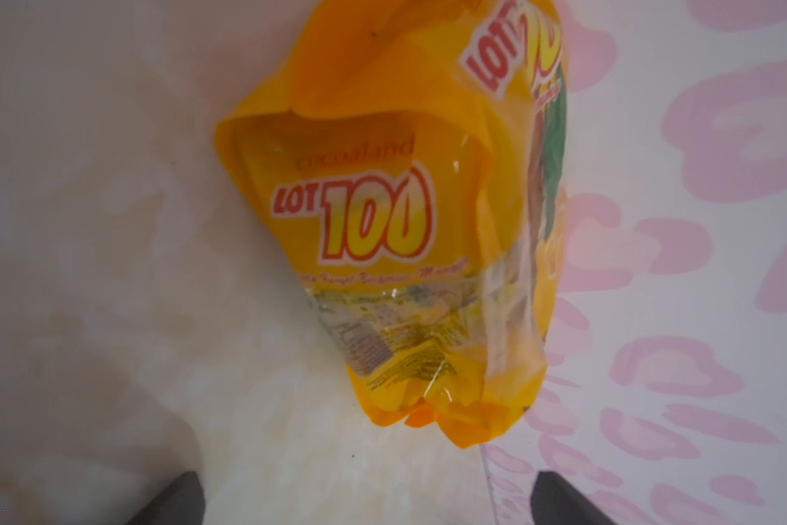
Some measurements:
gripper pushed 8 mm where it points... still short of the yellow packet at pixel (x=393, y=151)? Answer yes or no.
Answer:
Yes
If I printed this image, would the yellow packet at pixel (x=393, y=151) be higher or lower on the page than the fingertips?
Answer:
Higher
